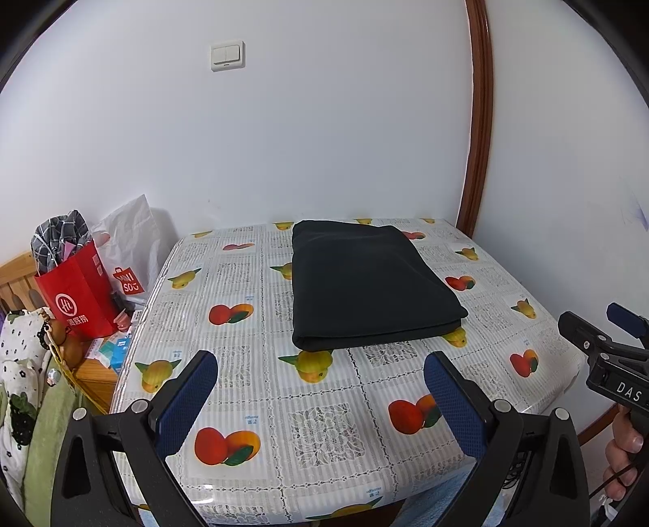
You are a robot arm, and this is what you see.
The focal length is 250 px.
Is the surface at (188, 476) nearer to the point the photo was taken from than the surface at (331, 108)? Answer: Yes.
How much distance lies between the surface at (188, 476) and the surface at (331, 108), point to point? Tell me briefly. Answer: That's roughly 81.6 cm.
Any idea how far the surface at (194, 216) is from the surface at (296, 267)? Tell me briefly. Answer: Somewhere around 43.6 cm.
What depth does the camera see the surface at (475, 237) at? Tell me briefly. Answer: The surface at (475, 237) sits about 81.1 cm away.
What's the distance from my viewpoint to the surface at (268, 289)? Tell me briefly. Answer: The camera is 47.5 cm from the surface at (268, 289).
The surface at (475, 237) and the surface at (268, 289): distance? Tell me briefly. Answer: 79.2 cm or so.
